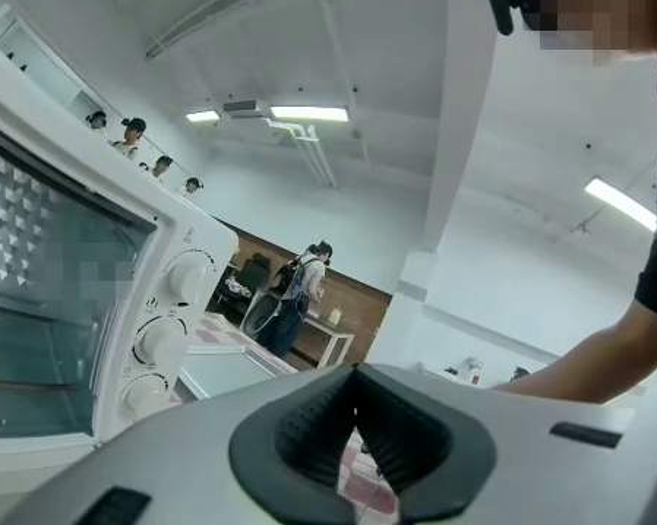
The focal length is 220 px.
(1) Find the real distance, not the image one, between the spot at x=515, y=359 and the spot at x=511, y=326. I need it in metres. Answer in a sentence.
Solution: The spot at x=515, y=359 and the spot at x=511, y=326 sit about 0.45 m from each other.
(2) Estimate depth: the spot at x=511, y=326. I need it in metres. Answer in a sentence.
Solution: The photo places the spot at x=511, y=326 at a depth of 2.27 m.
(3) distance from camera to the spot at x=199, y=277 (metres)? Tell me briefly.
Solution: The spot at x=199, y=277 sits 0.19 m from the camera.
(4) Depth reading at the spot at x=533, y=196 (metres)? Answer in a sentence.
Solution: From the viewpoint of this photo, the spot at x=533, y=196 is 2.14 m away.
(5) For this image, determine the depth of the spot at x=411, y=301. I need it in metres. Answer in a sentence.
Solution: The distance from the camera to the spot at x=411, y=301 is 2.77 m.
